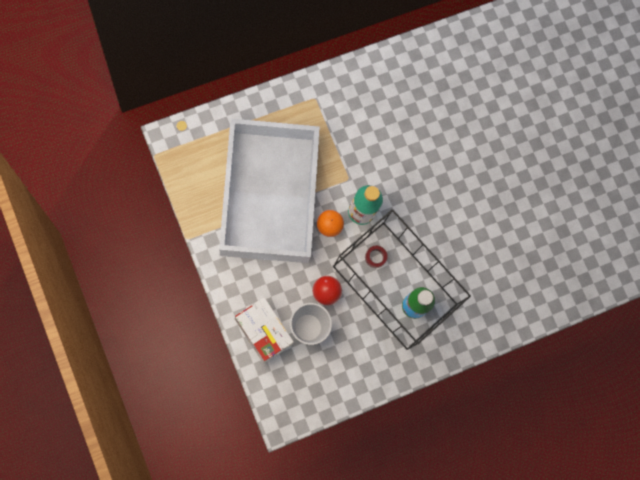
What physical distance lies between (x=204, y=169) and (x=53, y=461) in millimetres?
1040

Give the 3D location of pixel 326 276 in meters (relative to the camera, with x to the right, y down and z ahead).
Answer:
(0.014, 0.081, 2.224)

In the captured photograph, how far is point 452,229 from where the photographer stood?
91.55 inches

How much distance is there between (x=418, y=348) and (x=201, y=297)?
0.881 m

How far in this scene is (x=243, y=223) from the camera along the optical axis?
2.279 metres

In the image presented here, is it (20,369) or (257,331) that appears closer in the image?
(257,331)

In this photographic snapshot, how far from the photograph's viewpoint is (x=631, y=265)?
7.704 feet

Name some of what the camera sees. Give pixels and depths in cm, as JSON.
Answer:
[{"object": "ball", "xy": [327, 290], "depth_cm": 220.1}]

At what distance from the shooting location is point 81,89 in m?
3.026

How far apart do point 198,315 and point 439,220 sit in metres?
0.903

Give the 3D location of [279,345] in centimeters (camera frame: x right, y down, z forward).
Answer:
(-8.7, 22.7, 216.9)

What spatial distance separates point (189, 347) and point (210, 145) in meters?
0.797

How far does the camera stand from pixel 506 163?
7.779ft

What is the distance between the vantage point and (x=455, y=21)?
2.434 m

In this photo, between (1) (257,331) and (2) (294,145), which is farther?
(2) (294,145)

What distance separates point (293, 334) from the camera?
2.165 m

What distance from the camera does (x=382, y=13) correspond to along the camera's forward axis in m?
3.092

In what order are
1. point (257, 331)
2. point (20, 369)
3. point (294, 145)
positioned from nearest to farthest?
1. point (257, 331)
2. point (294, 145)
3. point (20, 369)
